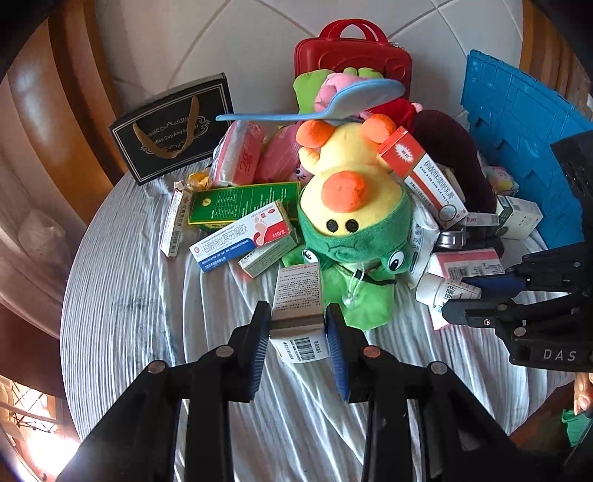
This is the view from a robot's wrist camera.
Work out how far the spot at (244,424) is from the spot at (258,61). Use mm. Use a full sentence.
The actual distance between the spot at (244,424) and the spot at (258,61) is close to 797 millimeters.

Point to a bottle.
(443,291)

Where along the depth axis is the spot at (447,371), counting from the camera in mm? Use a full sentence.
The photo places the spot at (447,371) at a depth of 61 millimeters.

